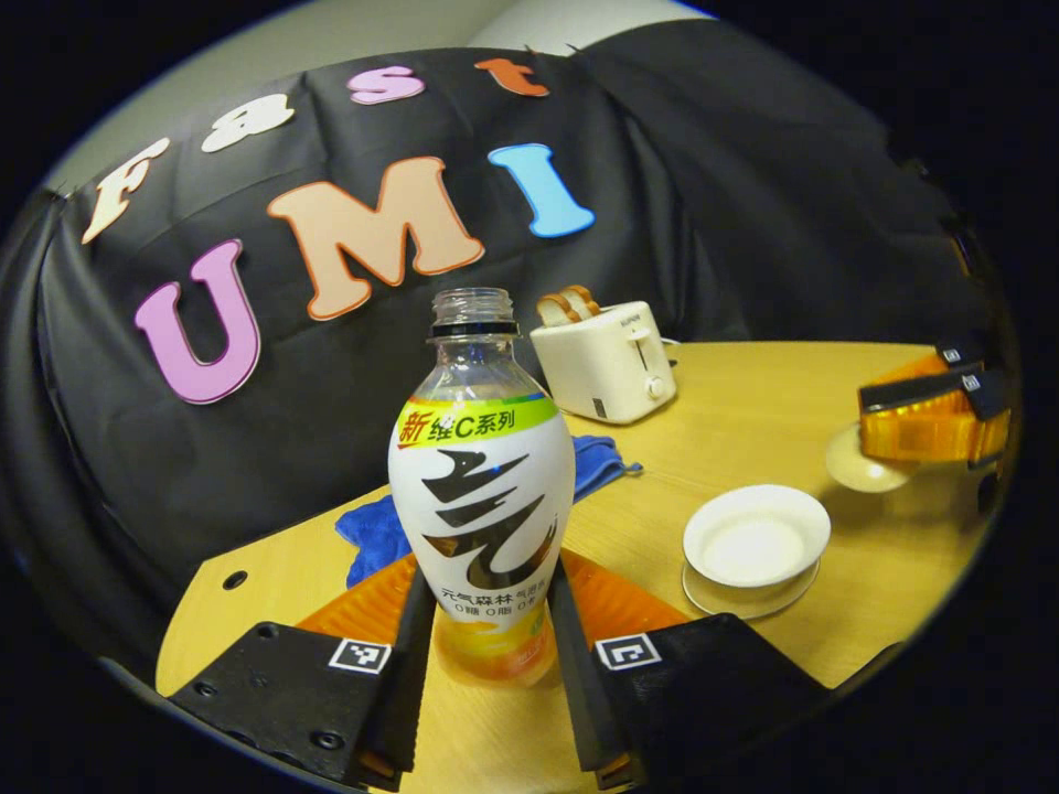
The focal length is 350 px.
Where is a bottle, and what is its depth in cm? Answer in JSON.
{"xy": [478, 444], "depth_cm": 7.8}
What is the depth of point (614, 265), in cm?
73.8
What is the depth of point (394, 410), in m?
0.651
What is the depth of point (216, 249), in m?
0.475
